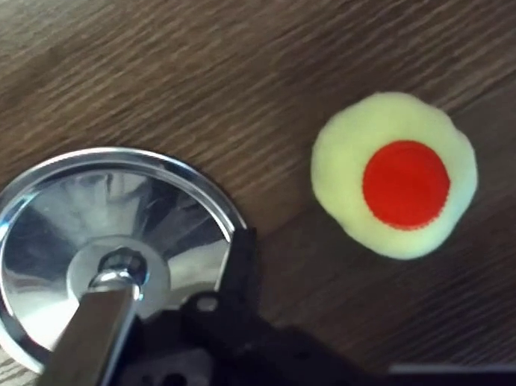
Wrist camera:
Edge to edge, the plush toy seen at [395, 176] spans 5.8cm.
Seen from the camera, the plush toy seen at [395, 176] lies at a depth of 18.0cm.
